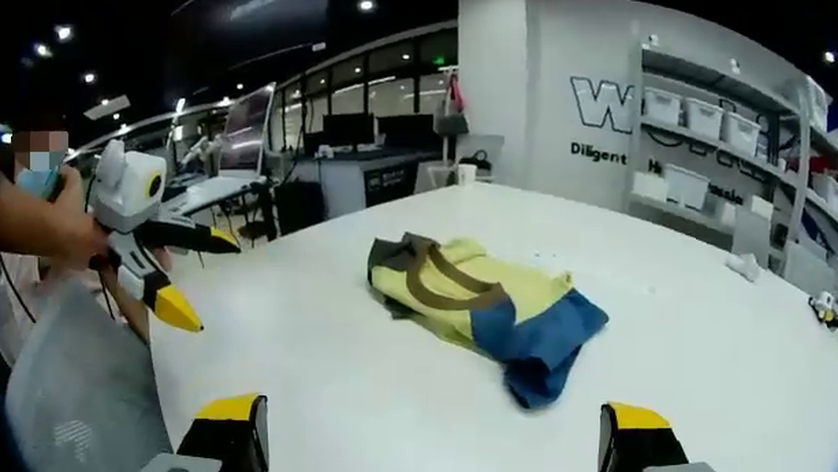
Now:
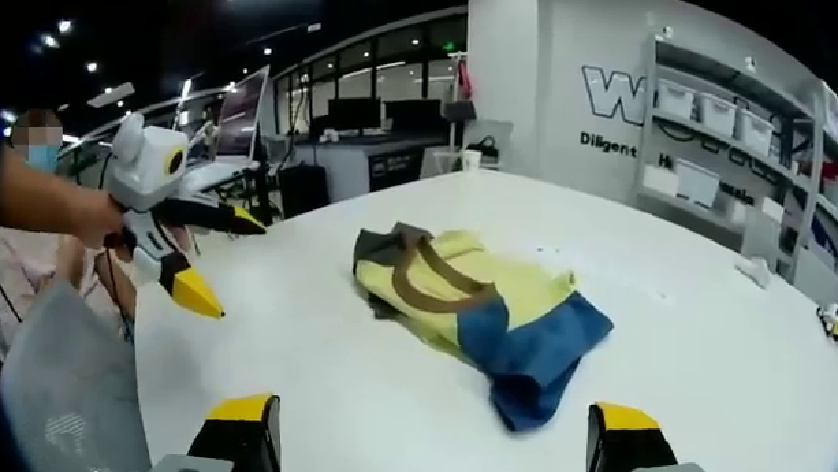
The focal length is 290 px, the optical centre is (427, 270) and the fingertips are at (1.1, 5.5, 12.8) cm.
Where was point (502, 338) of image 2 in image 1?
[511, 331]
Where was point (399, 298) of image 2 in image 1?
[415, 299]
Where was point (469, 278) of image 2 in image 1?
[477, 280]
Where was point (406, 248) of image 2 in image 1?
[417, 254]
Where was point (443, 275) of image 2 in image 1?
[453, 278]
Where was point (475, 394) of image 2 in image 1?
[488, 380]
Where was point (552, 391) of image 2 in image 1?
[558, 374]
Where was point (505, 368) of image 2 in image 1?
[515, 356]
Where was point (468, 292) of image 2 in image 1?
[477, 291]
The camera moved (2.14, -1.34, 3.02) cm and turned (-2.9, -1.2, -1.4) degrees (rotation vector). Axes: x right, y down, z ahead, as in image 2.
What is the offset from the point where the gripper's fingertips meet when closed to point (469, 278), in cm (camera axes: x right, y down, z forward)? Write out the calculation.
Same point in image 1: (477, 280)
Lens distortion: small
Corrected for the turn = (477, 280) rotated by (2.9, 1.2, 1.4) degrees = (483, 267)
Parallax in x = 483 − 469 = 14 px
Pixels from centre = 483 − 427 = 56 px
Depth = (focal length × move right − pixels from centre × move ahead) ÷ parallax = (290 × 2.14 − 56 × 3.02) ÷ 14 = (620.6 − 169.12) ÷ 14 = 451.48 ÷ 14 = 32.2 cm
Right of the camera = (x − centre x) × depth ÷ focal length = (469 − 427) × 32.2 ÷ 290 = 4.7 cm
Down from the camera = (y − centre y) × depth ÷ focal length = (278 − 270) × 32.2 ÷ 290 = 0.9 cm
From the fingertips = (right, down, depth) − fingertips = (4.7, 0.9, 32.2) − (1.1, 5.5, 12.8) = (3.6, -4.6, 19.4) cm
Is that point where the fingertips would close? no
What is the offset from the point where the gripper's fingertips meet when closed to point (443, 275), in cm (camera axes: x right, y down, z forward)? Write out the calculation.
Same point in image 1: (453, 278)
Lens distortion: small
Corrected for the turn = (453, 278) rotated by (2.9, 1.2, 1.4) degrees = (459, 264)
Parallax in x = 459 − 443 = 16 px
Pixels from centre = 459 − 427 = 32 px
Depth = (focal length × move right − pixels from centre × move ahead) ÷ parallax = (290 × 2.14 − 32 × 3.02) ÷ 16 = (620.6 − 96.64) ÷ 16 = 523.96 ÷ 16 = 32.7 cm
Right of the camera = (x − centre x) × depth ÷ focal length = (443 − 427) × 32.7 ÷ 290 = 1.8 cm
Down from the camera = (y − centre y) × depth ÷ focal length = (275 − 270) × 32.7 ÷ 290 = 0.6 cm
From the fingertips = (right, down, depth) − fingertips = (1.8, 0.6, 32.7) − (1.1, 5.5, 12.8) = (0.7, -4.9, 19.9) cm
Is that point where the fingertips would close? no
